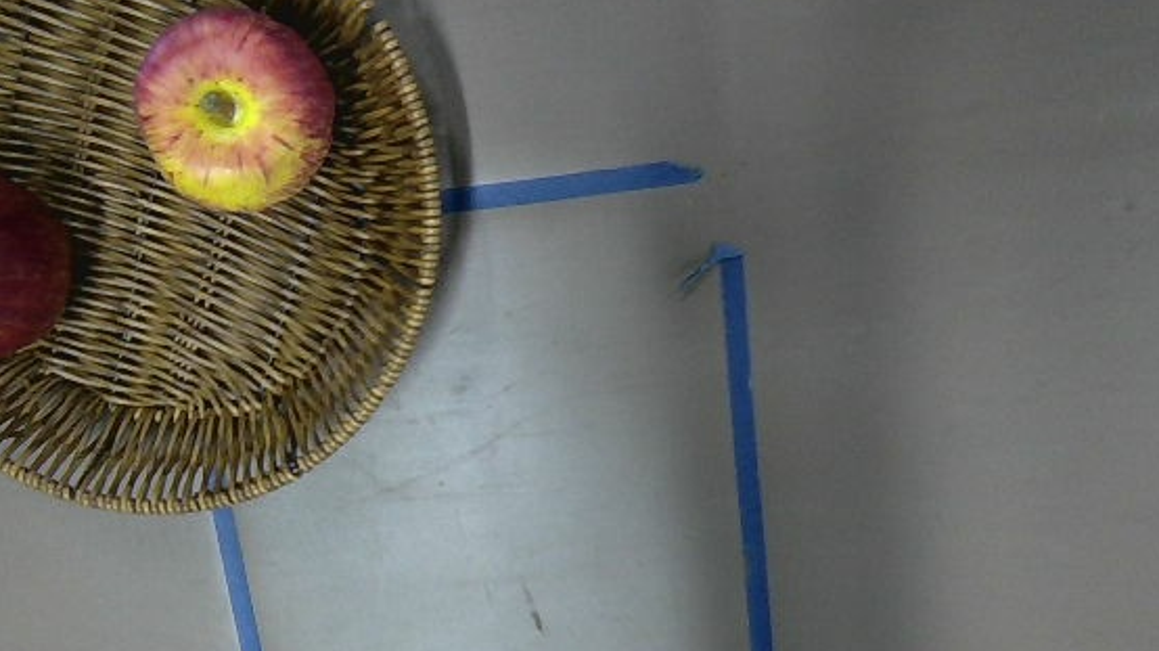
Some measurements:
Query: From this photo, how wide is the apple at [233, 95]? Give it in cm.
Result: 6.7
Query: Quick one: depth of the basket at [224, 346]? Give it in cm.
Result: 40.7
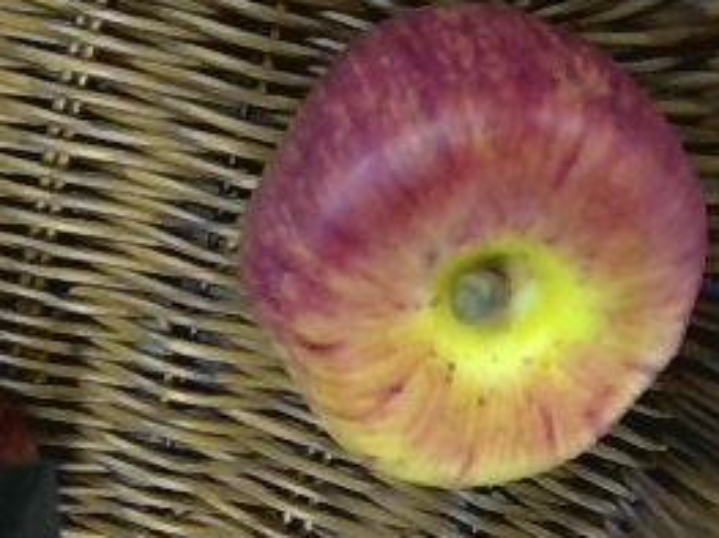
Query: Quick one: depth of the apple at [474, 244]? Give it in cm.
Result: 17.6
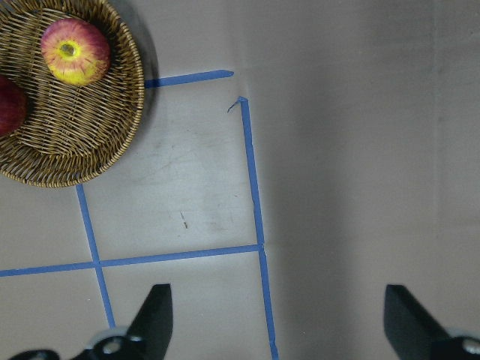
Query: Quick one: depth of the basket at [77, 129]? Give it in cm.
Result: 44.1
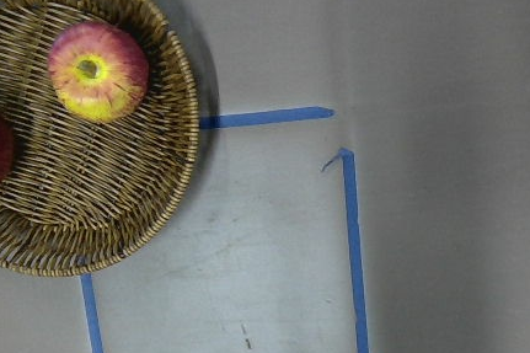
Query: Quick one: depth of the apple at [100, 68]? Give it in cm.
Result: 40.1
